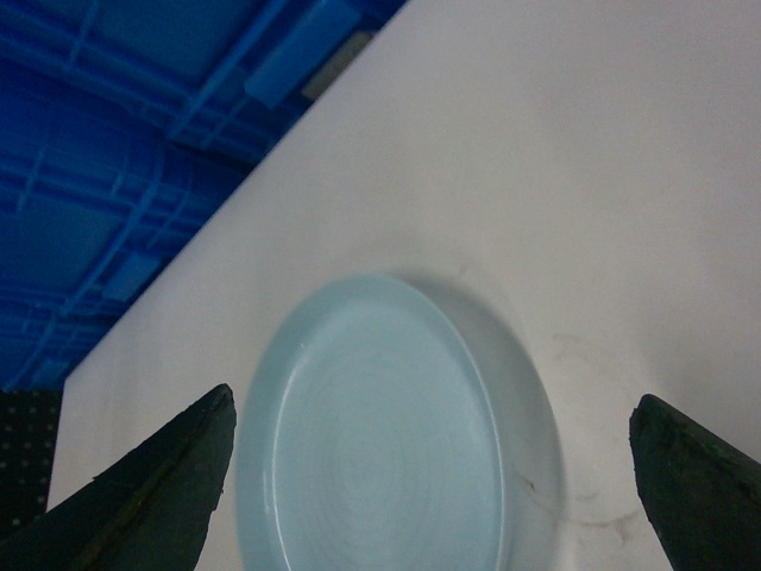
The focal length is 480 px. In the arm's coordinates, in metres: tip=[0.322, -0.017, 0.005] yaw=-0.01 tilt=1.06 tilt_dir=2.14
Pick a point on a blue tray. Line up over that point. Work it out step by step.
Blue tray: pixel (381, 428)
Where the gripper would land: (600, 419)
Error right in the image ≈ -0.103 m
Error up in the image ≈ -0.003 m
Image right, in the arm's axes = (cos(yaw), sin(yaw)) = (cos(-0.01), sin(-0.01)) = (1.000, -0.010)
Image up, in the arm's axes = (-sin(yaw), cos(yaw)) = (0.010, 1.000)
Move = error right × image right + error up × image up = -0.103 × (1.000, -0.010) + (-0.003) × (0.010, 1.000) = (-0.103, -0.002) m
New position = tip + move = (0.322, -0.017) + (-0.103, -0.002) = (0.219, -0.019) m
Length of the move = √((-0.103)² + (-0.002)²) = 0.103 m
Lined up to begin with (within 0.02 m)? 0.103 ≥ 0.02, so no
